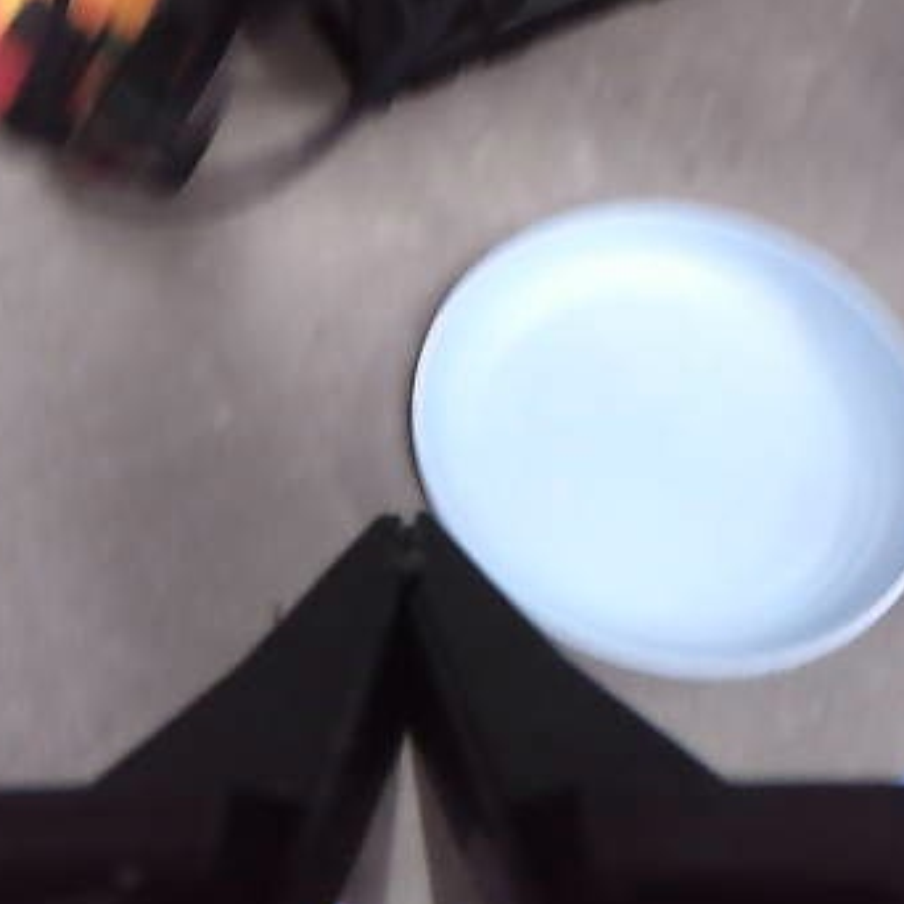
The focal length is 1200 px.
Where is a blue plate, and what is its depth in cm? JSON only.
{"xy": [680, 434], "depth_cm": 47.0}
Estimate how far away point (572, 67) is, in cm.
58.7
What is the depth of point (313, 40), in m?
0.596
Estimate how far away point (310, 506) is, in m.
0.460
